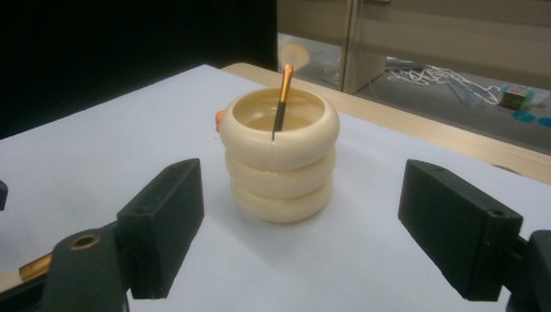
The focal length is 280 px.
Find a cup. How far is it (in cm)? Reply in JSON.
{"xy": [280, 169], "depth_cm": 22.0}
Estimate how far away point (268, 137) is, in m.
0.208
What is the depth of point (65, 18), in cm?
71.9
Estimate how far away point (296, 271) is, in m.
0.228
